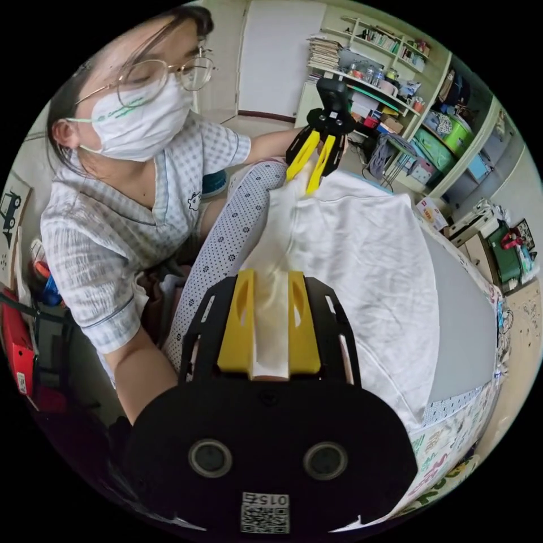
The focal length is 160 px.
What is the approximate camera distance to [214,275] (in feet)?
0.705

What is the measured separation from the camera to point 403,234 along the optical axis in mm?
294

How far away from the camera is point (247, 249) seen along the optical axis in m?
0.226

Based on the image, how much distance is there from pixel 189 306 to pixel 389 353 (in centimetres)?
30.5

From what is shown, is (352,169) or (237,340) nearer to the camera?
(237,340)

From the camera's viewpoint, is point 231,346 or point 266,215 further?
point 266,215

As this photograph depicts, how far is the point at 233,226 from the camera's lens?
243 millimetres

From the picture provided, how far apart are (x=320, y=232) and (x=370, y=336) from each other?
0.180 metres

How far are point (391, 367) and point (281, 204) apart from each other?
12.49 inches

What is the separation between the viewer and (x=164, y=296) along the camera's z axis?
268 millimetres

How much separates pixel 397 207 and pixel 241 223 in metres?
0.414

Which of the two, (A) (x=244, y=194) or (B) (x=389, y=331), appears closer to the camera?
(B) (x=389, y=331)

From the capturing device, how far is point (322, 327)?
0.076 meters

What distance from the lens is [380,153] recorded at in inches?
43.51

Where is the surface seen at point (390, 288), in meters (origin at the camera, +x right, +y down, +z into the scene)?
(0.203, 0.021, 0.231)

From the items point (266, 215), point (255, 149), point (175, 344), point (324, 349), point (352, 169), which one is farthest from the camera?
point (352, 169)

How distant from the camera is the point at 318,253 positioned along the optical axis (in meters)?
0.234

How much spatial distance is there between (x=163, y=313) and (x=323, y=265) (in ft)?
0.974

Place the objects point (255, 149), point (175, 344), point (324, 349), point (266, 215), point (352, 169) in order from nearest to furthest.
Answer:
point (324, 349) → point (175, 344) → point (266, 215) → point (255, 149) → point (352, 169)

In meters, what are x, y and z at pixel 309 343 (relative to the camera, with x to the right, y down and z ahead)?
(0.017, 0.031, 0.069)

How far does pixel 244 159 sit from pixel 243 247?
282mm

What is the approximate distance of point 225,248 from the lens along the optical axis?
0.229 meters

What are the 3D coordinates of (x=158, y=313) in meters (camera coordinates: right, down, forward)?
(-0.217, 0.071, 0.255)
